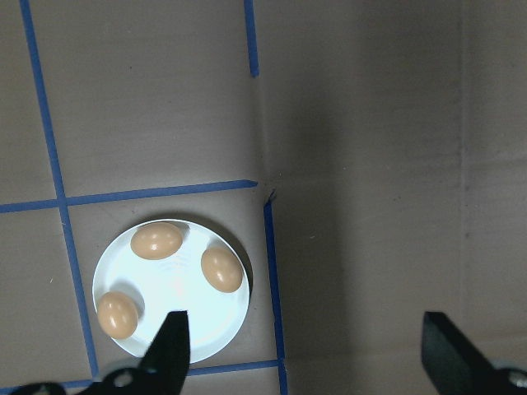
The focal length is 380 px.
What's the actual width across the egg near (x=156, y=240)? Around 0.040 m
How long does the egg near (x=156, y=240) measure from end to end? Around 0.057 m
